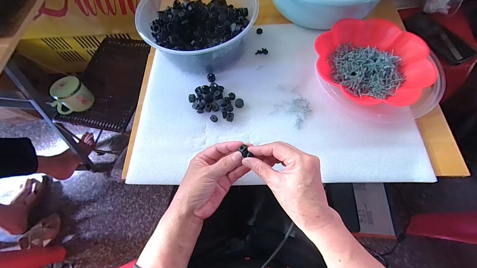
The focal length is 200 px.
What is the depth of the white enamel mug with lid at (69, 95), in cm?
62.8
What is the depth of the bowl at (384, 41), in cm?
39.9
